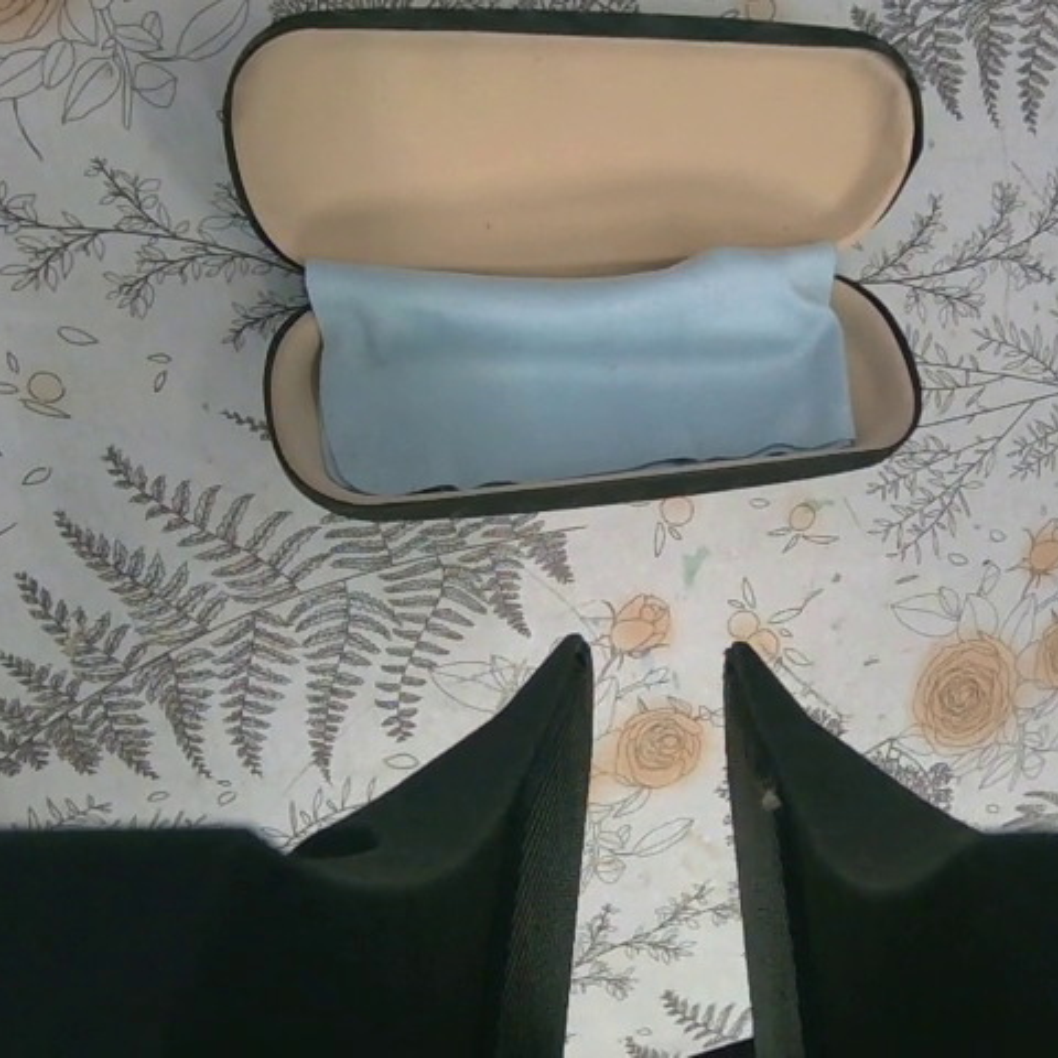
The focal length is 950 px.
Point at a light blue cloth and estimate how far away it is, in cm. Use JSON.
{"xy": [497, 380], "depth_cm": 24.1}
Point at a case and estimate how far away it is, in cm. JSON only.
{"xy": [466, 142], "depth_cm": 22.1}
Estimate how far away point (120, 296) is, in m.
0.221
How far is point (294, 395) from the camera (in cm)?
22.9
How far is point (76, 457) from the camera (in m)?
0.226
